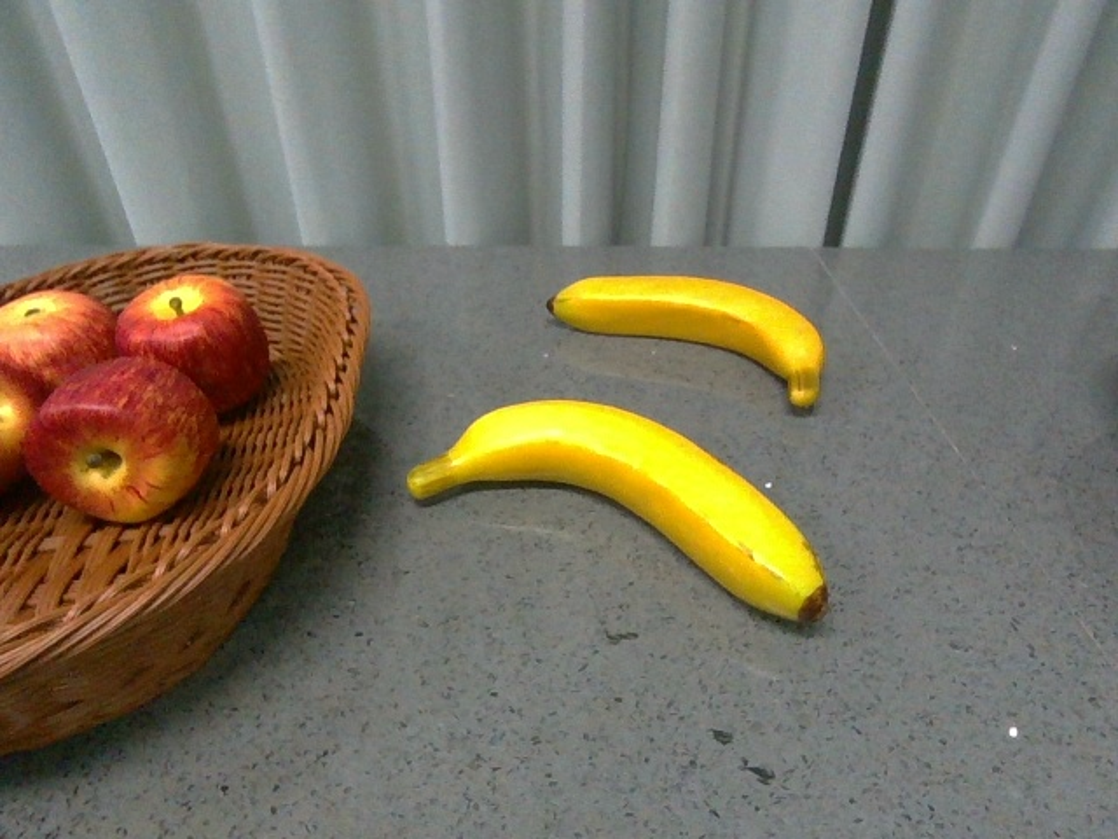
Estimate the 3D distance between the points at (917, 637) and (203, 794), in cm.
26.7
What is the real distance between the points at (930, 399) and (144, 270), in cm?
49.9
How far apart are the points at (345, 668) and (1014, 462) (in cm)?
35.2
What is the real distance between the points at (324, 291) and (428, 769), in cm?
28.5
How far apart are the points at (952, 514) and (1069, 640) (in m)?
0.074
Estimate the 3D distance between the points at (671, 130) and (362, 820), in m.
0.536
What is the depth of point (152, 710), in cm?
24.6
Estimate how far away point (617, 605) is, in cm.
28.6
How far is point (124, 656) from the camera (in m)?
0.218
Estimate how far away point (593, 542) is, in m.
0.315
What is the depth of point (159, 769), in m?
0.228
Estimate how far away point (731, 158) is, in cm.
65.4
